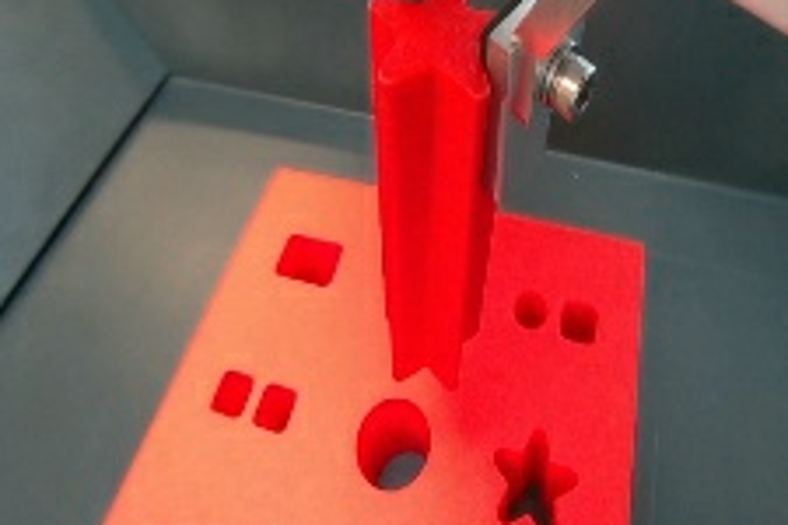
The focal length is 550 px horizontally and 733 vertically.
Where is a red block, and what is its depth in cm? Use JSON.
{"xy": [292, 509], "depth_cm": 24.7}
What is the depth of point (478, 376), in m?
0.272
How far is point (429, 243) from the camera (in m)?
0.154
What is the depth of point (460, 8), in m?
0.132
